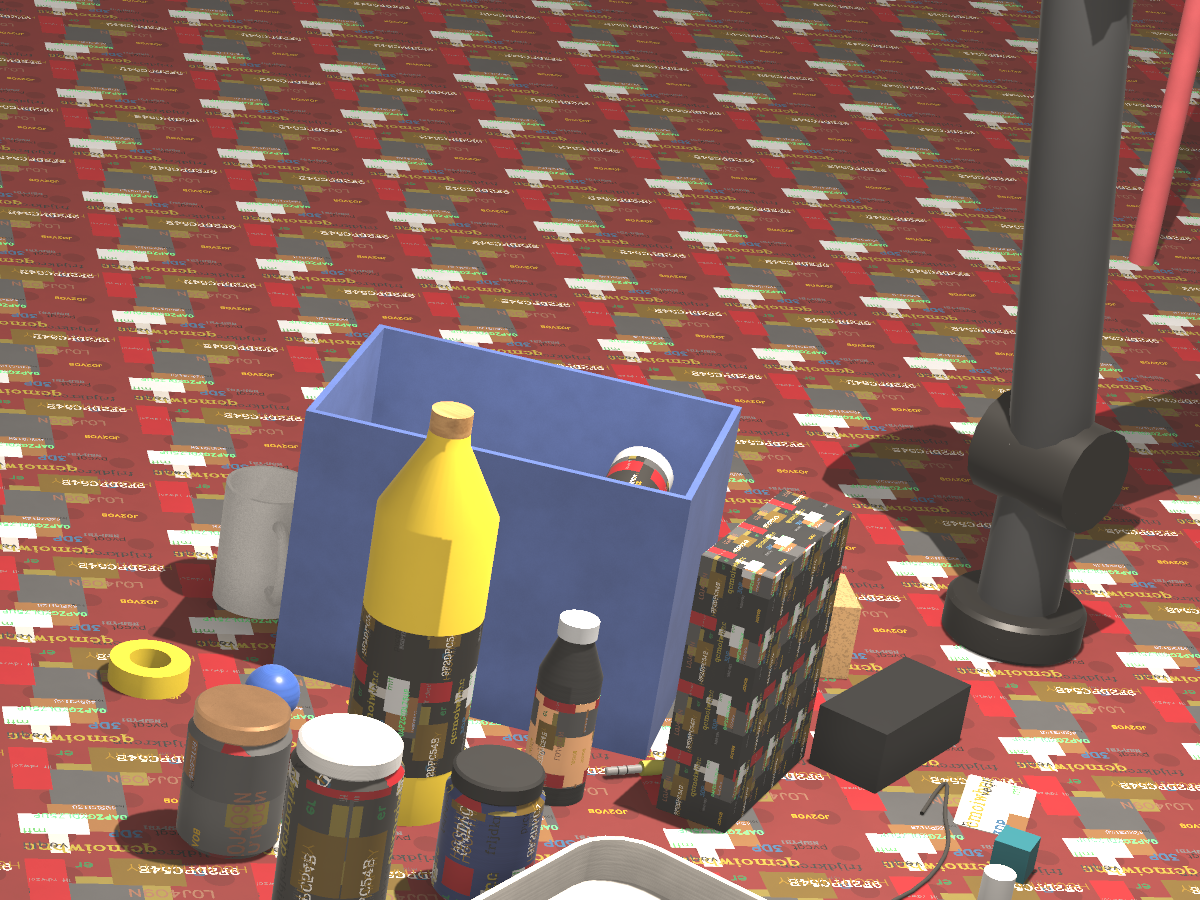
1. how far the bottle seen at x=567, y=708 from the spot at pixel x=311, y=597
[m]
Around 0.25 meters, point to point.
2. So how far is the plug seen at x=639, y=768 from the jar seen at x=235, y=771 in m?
Somewhere around 0.37 meters.
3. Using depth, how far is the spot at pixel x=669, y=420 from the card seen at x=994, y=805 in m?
It comes to 0.40 meters.
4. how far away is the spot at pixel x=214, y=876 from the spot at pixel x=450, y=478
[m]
Approximately 0.32 meters.
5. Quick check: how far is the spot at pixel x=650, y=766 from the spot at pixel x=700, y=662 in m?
About 0.13 meters.
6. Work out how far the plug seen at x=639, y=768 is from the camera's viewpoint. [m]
Around 2.80 meters.
